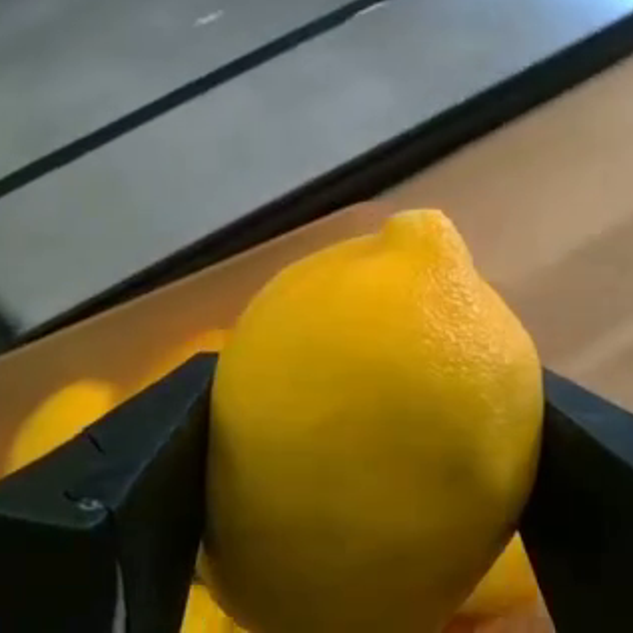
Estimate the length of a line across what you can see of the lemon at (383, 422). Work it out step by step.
Actual span ≈ 4.3 cm
Opposite edges: (212, 415), (539, 430)
Span in the image = sqrt((539 - 212)^2 + (430 - 415)^2) = 327 px
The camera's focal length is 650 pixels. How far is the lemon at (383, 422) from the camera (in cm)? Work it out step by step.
Depth = focal length * actual span / span in the image = 650 * 4.3 / 327 = 8.5 cm
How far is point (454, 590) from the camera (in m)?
0.084
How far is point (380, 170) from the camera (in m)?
0.398
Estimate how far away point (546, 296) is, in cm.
34.7
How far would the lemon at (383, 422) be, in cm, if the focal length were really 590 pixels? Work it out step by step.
Depth = focal length * actual span / span in the image = 590 * 4.3 / 327 = 7.8 cm
